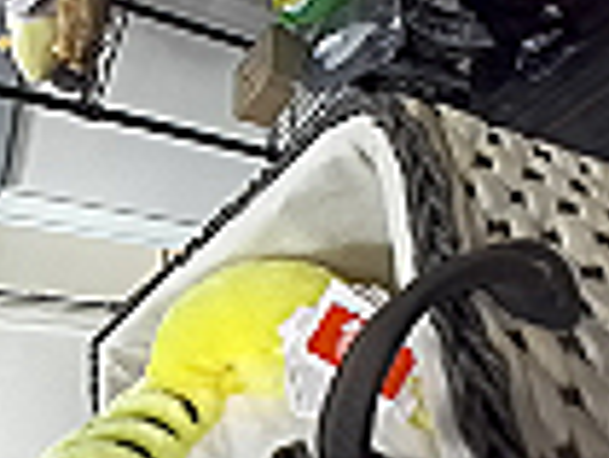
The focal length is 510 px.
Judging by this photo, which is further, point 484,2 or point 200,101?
point 200,101

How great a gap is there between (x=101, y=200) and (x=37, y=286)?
1317mm

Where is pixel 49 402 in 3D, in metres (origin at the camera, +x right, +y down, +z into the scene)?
(-1.480, 1.014, 2.784)

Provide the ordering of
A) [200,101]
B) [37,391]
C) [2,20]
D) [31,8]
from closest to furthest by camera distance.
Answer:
1. [31,8]
2. [2,20]
3. [200,101]
4. [37,391]

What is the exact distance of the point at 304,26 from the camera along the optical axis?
995mm

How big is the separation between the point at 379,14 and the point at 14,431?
2.909 m

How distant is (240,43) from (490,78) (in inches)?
22.08

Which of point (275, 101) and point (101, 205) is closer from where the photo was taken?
point (275, 101)

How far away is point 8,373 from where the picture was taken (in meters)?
2.703

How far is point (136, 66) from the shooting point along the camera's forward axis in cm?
128.6

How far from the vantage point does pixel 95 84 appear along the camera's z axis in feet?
2.948

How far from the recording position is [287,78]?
1016 mm

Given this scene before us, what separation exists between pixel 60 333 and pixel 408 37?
107.63 inches

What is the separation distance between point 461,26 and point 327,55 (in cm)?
31.2

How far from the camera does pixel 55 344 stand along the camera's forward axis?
9.494 feet

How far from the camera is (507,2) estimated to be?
91.9 cm

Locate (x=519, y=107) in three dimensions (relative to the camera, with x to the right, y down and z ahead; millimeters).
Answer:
(519, -299, 1310)

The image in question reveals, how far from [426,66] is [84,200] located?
1327 mm

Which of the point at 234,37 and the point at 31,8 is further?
the point at 234,37

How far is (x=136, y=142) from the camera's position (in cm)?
158.2

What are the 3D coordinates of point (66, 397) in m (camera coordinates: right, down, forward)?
(-1.404, 0.997, 2.848)

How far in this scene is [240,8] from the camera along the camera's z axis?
1192mm

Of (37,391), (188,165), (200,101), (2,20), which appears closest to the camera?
(2,20)
